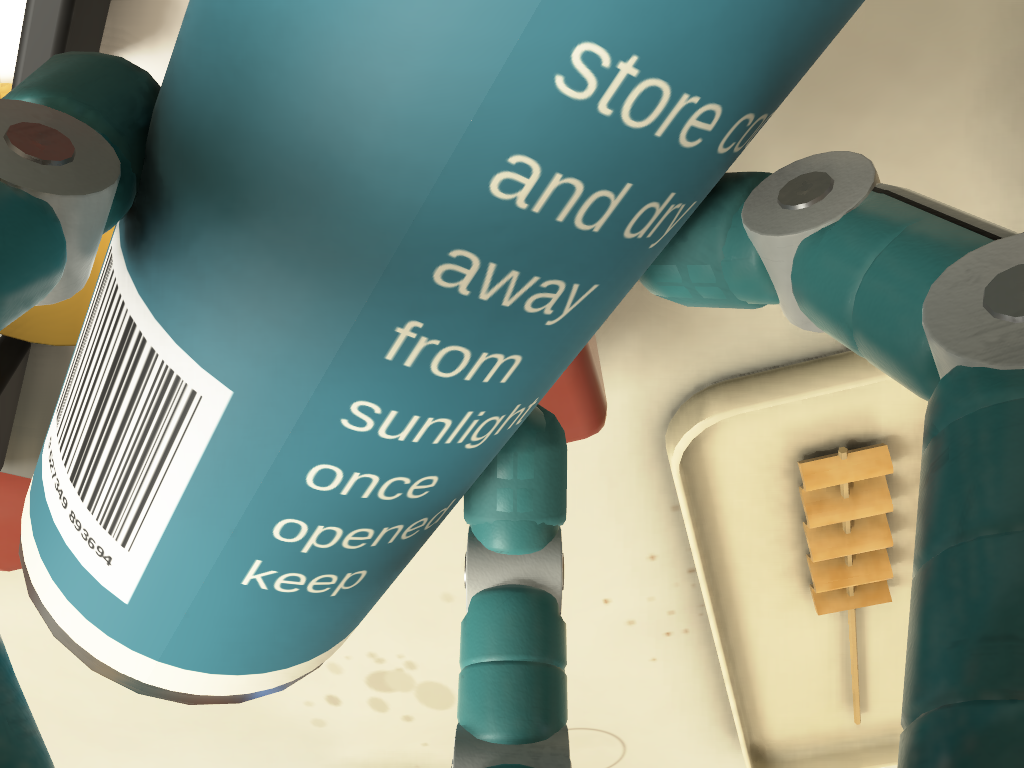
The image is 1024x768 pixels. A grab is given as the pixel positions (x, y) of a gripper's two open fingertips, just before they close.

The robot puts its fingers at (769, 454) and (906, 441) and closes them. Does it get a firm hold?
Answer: Yes

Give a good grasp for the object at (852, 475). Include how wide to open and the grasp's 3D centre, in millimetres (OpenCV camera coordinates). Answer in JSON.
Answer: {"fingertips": [[773, 465], [903, 439]], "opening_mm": 58, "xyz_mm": [149, 31, 392]}

